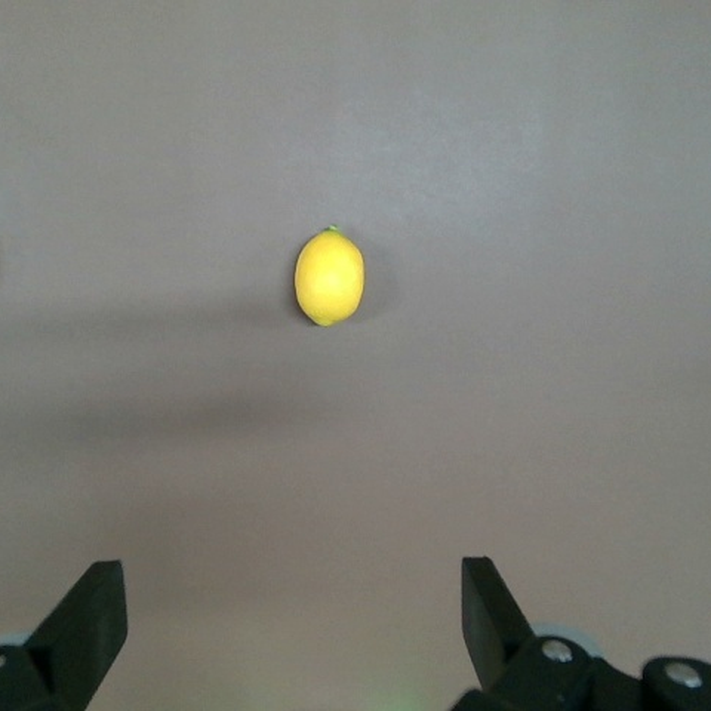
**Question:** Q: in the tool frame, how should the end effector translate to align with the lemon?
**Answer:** right by 1.3 cm and up by 9.9 cm

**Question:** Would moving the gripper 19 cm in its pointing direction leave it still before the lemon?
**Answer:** yes

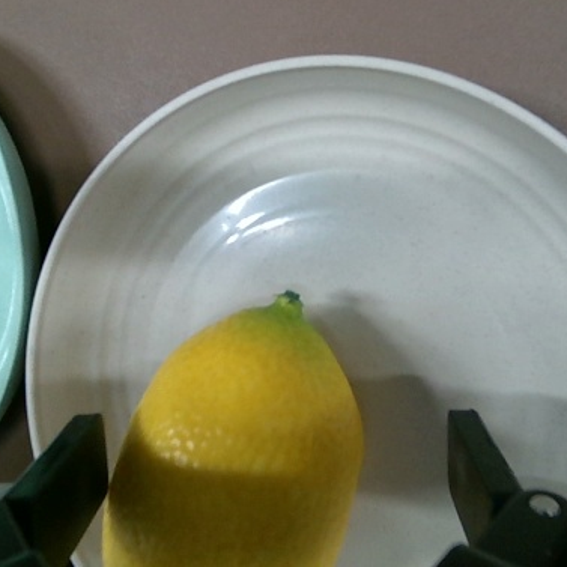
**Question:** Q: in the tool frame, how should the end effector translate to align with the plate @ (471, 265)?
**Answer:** right by 5.4 cm and up by 4.4 cm

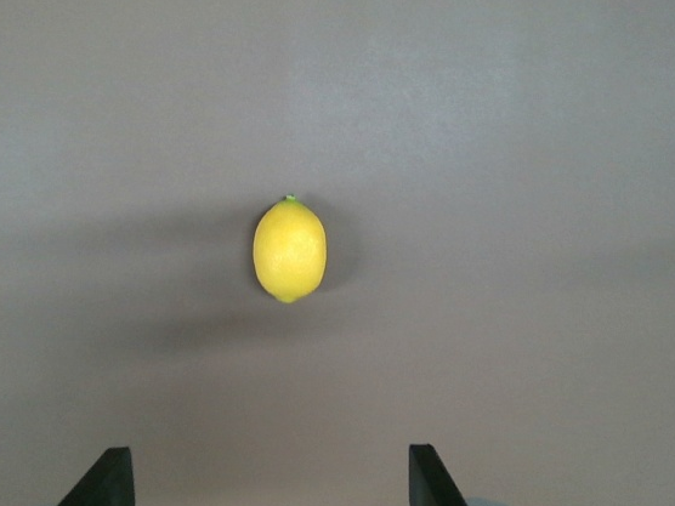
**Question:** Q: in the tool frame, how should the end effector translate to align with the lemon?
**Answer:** right by 0.3 cm and up by 6.7 cm

